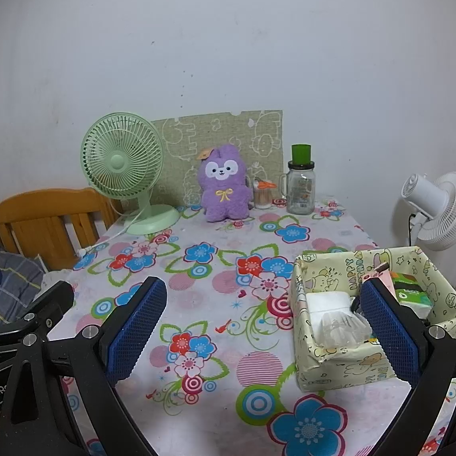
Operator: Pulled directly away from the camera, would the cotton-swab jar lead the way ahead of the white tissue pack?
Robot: yes
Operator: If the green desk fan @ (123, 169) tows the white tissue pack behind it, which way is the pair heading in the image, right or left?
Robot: left
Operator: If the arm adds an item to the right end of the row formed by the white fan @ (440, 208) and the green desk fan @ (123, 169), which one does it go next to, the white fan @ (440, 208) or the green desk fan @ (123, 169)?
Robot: the white fan
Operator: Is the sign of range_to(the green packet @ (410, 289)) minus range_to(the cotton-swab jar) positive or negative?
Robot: negative
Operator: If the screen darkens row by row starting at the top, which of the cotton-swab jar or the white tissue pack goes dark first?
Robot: the cotton-swab jar
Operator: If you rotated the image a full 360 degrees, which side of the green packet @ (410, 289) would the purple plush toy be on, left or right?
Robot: left
